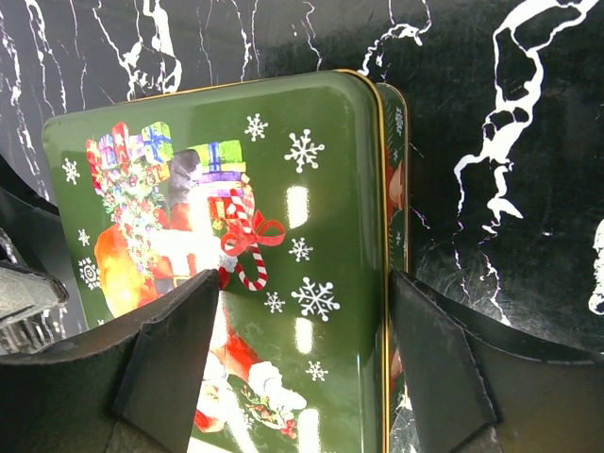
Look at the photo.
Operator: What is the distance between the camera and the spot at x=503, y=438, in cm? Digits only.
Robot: 6.7
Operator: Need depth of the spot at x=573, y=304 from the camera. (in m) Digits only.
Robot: 0.147
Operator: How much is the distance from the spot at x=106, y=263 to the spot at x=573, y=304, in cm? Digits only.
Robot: 21.1
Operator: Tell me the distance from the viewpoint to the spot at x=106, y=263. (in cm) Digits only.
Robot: 18.3
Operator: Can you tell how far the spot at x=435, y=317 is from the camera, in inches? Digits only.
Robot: 3.8
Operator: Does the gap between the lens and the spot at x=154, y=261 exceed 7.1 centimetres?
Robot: Yes.
